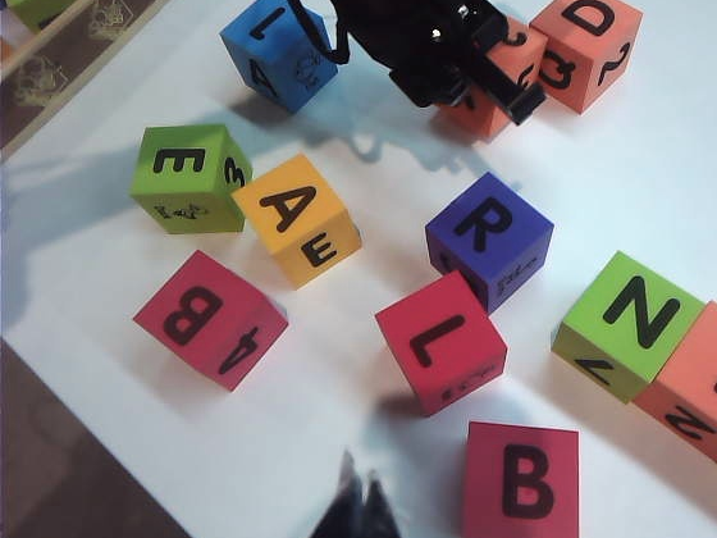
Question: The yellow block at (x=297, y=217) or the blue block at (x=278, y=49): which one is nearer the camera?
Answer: The yellow block

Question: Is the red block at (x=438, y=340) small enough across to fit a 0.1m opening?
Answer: Yep

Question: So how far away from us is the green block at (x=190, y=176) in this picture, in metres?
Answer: 0.349m

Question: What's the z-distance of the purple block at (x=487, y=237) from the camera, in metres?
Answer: 0.315m

